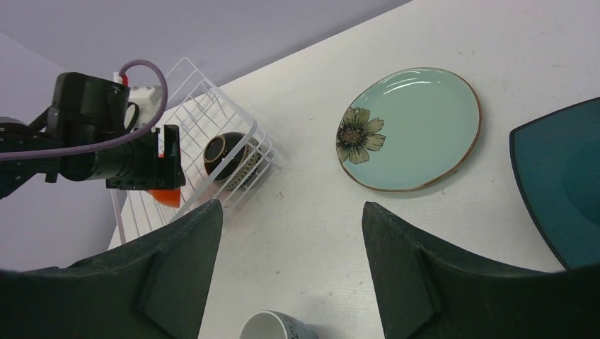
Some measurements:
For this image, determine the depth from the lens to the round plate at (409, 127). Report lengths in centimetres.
43.8 centimetres
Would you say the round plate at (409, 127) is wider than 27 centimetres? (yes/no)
no
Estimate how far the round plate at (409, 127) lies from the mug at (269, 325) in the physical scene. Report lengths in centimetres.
31.9 centimetres
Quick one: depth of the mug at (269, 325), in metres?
0.353 metres
